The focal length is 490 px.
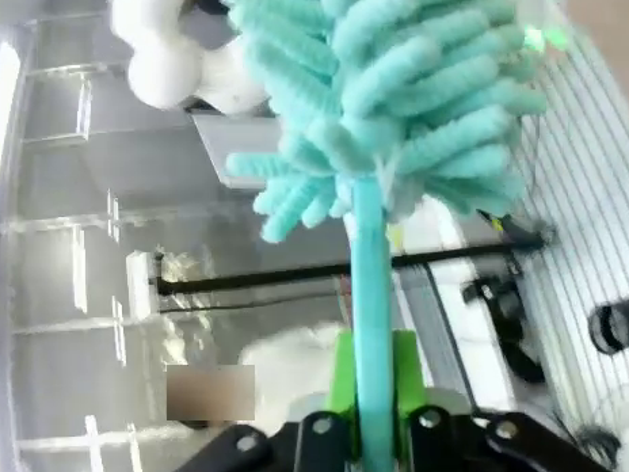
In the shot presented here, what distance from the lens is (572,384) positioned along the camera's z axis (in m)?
0.735

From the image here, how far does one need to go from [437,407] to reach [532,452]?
0.081 feet

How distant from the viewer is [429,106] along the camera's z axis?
0.125m

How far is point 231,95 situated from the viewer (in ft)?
2.334

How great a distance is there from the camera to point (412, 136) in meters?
0.131

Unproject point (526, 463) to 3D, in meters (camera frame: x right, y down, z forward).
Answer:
(0.043, 0.047, 0.087)

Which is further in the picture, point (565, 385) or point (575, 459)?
point (565, 385)

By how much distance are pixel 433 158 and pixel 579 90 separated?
0.731 m

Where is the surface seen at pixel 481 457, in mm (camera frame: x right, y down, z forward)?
(35, 48, 94)

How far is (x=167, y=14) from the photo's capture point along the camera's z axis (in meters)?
0.657

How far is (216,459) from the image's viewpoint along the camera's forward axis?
97 mm

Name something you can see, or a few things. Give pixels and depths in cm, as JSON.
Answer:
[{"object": "handle", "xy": [368, 303], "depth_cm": 12.3}]

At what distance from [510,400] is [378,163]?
0.790 meters

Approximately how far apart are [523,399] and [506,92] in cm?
79.3

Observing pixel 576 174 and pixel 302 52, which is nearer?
pixel 302 52

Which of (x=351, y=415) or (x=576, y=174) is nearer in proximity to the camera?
(x=351, y=415)

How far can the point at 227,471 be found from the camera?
93mm

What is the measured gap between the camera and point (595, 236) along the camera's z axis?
702 millimetres
